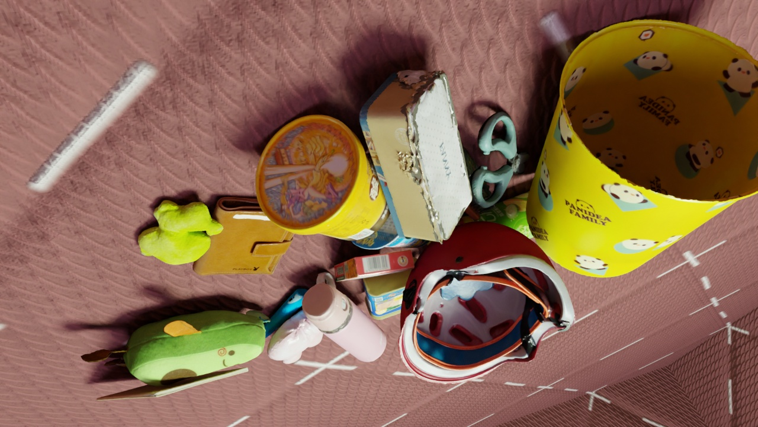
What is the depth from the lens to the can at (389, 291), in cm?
88.7
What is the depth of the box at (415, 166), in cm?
55.9
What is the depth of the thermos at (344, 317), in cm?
86.0
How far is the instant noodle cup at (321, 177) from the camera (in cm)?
57.2
